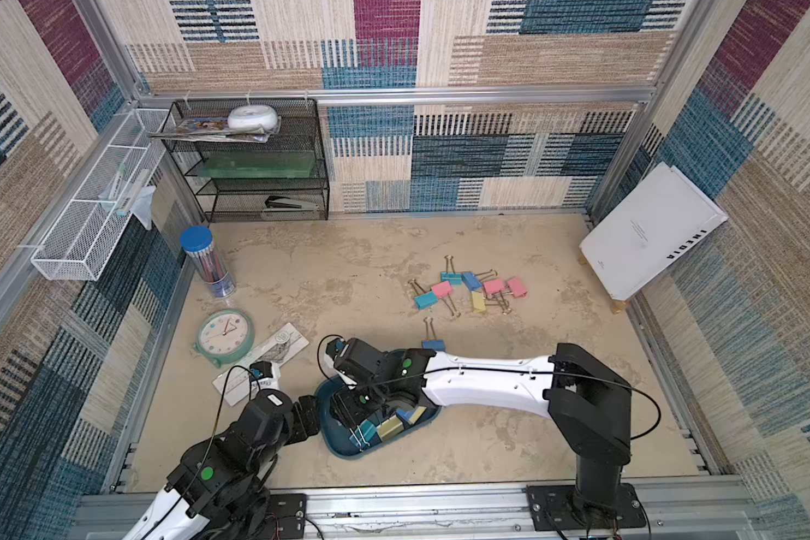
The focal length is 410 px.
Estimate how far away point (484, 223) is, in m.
1.215
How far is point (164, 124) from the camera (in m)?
0.888
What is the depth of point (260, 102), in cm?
94.0
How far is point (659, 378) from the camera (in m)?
0.930
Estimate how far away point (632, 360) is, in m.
0.943
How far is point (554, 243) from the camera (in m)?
1.168
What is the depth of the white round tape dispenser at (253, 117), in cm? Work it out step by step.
Real span ≈ 10.9 cm
Opposite edges: (228, 117), (278, 117)
Apparent span = 278 - 228 = 50 px
Distance from the camera = focal length × real span / apparent span = 410 × 10.9 / 50 = 89.4 cm
